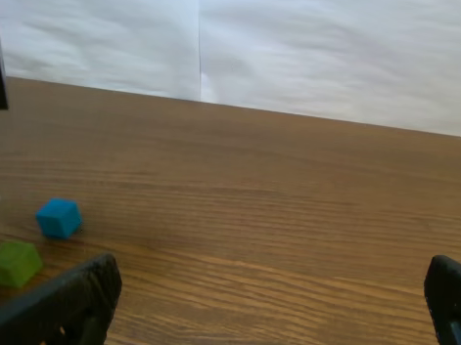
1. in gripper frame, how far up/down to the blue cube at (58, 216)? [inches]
4.4 in down
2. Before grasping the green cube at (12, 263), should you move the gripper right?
Nope
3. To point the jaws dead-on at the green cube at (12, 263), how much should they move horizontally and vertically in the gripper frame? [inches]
8.3 in left, then 4.5 in down
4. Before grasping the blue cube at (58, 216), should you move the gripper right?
Nope
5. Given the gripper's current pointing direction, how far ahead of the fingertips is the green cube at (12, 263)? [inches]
4.5 in
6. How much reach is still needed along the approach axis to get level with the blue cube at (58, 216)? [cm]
17.7 cm
